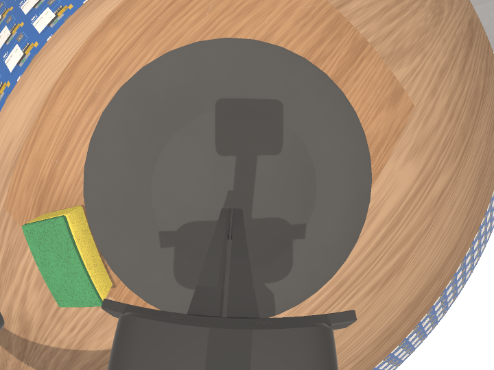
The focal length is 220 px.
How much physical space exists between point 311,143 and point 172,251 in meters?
0.164

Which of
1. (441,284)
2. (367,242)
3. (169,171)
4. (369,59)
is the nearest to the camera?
(169,171)

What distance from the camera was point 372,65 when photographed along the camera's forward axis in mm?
207

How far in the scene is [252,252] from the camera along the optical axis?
0.209 metres

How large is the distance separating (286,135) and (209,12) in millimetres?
141

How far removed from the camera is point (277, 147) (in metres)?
0.196

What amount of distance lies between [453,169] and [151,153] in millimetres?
469

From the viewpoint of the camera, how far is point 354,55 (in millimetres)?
201

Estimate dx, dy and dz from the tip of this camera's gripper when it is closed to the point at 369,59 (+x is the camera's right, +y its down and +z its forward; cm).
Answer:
(15.4, -16.4, 6.4)

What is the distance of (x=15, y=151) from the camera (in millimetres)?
140

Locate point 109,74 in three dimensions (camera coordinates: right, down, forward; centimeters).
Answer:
(-12.3, -9.9, 15.5)

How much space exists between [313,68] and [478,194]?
1.809 feet

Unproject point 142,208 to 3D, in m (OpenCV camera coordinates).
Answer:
(-0.090, 0.020, 0.177)

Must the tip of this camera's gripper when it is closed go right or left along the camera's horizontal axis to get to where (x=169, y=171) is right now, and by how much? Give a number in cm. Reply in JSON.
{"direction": "left", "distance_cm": 5.6}

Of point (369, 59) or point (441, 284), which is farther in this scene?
point (441, 284)

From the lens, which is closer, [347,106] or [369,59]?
[347,106]

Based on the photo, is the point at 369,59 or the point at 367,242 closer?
the point at 369,59

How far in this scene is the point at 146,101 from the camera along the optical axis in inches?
6.06

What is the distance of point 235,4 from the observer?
0.543 ft

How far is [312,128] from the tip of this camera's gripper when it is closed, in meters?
0.112

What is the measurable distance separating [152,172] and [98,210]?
0.185 ft

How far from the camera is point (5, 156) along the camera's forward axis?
136mm

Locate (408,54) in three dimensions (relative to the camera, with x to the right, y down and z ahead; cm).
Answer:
(23.0, -18.7, 21.8)

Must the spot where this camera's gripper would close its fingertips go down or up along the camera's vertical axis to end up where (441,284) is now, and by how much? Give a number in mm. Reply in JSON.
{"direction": "down", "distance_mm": 221}

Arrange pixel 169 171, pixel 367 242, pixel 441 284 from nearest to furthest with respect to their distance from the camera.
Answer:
pixel 169 171
pixel 367 242
pixel 441 284

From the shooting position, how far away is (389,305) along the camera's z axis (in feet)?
0.975

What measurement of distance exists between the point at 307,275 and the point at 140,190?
0.184 metres
